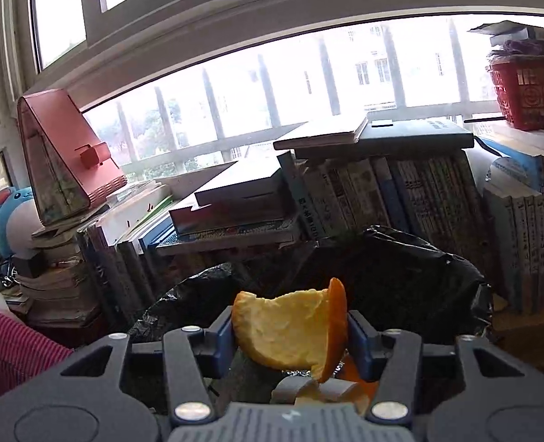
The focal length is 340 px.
Determine the distance from the spot at pixel <353, 201> to the spot at pixel <65, 5>. Answer in mm. A rough figure will do. 795
Which of the spot at pixel <542, 197> or the spot at pixel <69, 336> is the shorter distance from the camera? spot at pixel <542, 197>
Find the depth of the spot at pixel <453, 70>. Answer in mm. A rough figure will do. 487
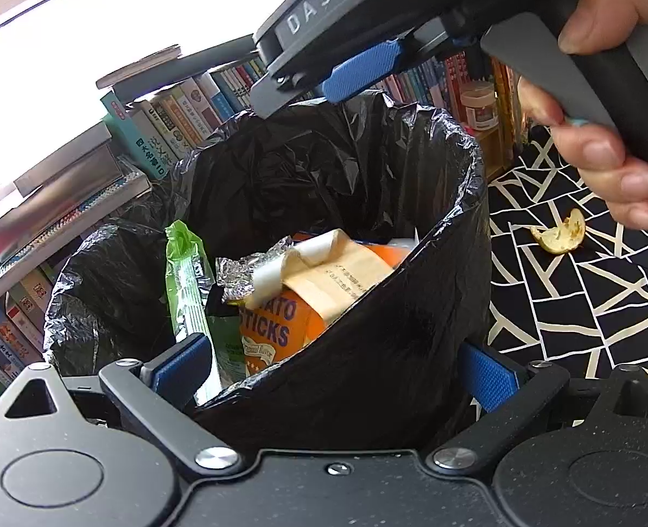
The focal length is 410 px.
Determine the distance from the spot at pixel <27, 389> to the spot at pixel <40, 459>. Answer in mm. A rough figure will do. 34
Which of the spot at pixel <27, 389> or the spot at pixel <366, 191> is the shorter distance from the camera? spot at pixel <27, 389>
Find the depth of the spot at pixel <115, 445>. Answer in mm. A rough figure will do. 60
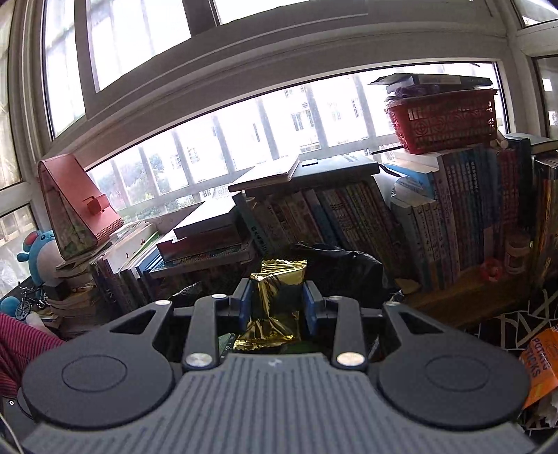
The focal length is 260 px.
Determine the distance from the spot at pixel <270, 38> to the spot at pixel <268, 334>. Answer in mm. A rough figure will do. 473
Which of the spot at pixel <366, 294> or the spot at pixel <172, 24> is the shorter distance from the camera? spot at pixel <366, 294>
Find the depth of the spot at pixel <116, 140>. Answer in mm. A rough figure will do. 513
